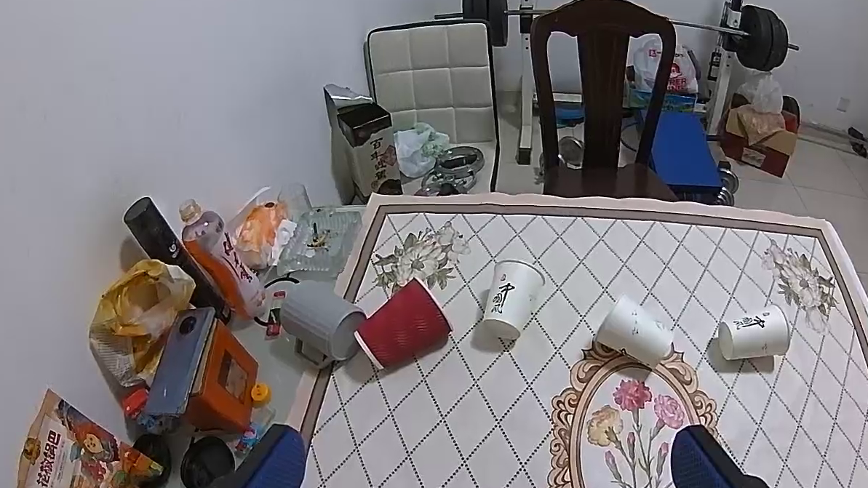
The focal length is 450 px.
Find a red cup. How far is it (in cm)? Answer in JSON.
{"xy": [404, 323], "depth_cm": 54.5}
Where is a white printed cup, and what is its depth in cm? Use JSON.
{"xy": [511, 299], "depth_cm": 56.5}
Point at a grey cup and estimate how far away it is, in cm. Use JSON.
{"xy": [321, 323], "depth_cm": 54.4}
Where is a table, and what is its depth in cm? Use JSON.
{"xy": [452, 457], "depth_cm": 49.9}
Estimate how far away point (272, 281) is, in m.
0.683
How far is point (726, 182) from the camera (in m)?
1.732
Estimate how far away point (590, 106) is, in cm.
119.0
